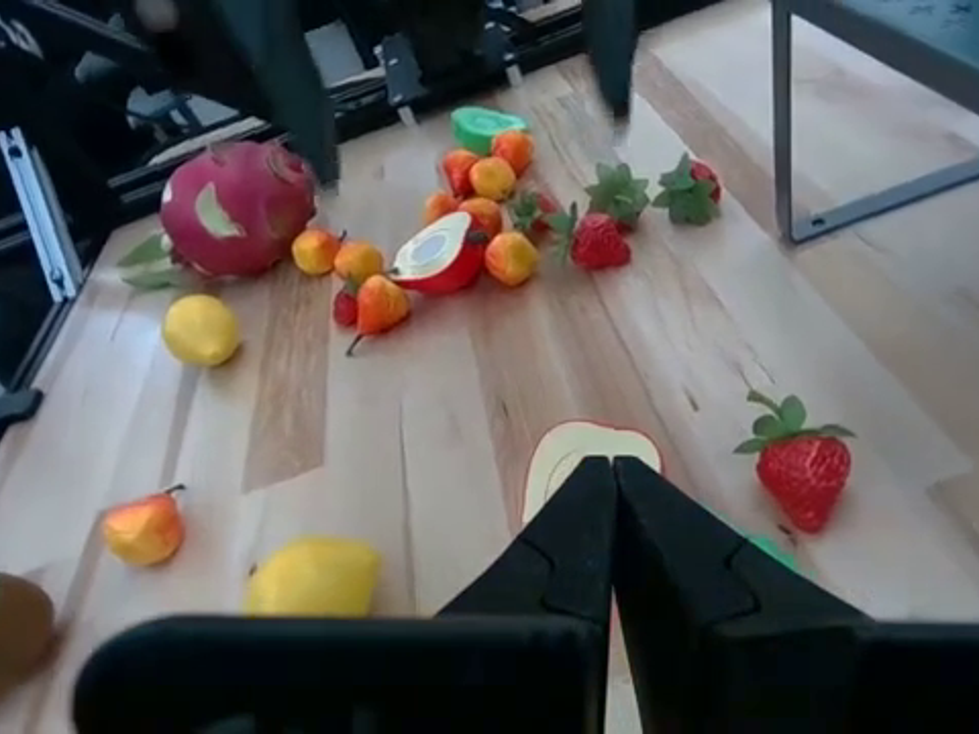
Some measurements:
Camera-wise, the strawberry at (804,459) or the green slice at (478,123), which is closer?
=> The strawberry.
Quick check: the lemon at (202,329) wider than 3 cm? Answer yes or no.
=> Yes.
What's the distance to the lemon at (202,329) from the camera position?
=> 40.1 cm.
